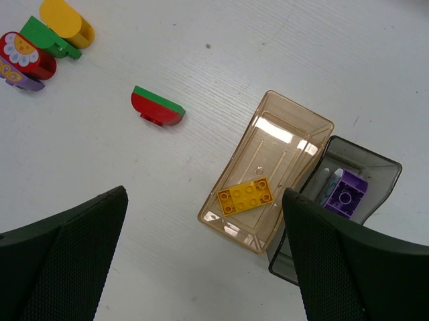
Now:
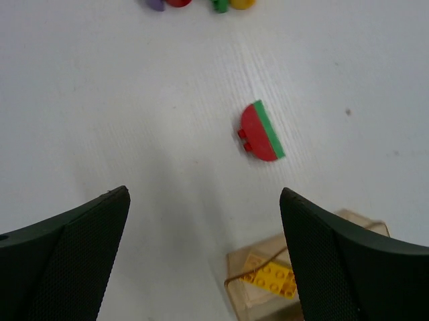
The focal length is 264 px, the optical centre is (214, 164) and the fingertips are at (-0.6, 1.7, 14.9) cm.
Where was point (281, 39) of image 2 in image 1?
[128, 41]
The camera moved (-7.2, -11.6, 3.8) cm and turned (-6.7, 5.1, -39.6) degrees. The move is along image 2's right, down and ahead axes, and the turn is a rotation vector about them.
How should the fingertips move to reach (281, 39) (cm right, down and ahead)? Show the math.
In image 1: (128, 41)
Lens distortion: small
With the camera's turn undone = (128, 41) rotated by (6.7, -5.1, 39.6) degrees = (216, -38)
Disparity in y = -38 - 39 = -77 px
Pixels from centre = -38 - 164 = -202 px
Depth = (focal length * move down - pixels from centre * move ahead) / disparity = (264 * (-11.6) - (-202) * 3.8) / (-77) = (-3062.4 - (-767.6)) / (-77) = -2294.8 / (-77) = 29.8 cm
Right of the camera ≈ 7.6 cm
Down from the camera ≈ -14.2 cm
Offset = (right, down, depth) - fingertips = (7.6, -14.2, 29.8) - (-0.6, 1.7, 14.9) = (8.2, -15.9, 14.9) cm
If I closed now, would that point be between the fingertips? no
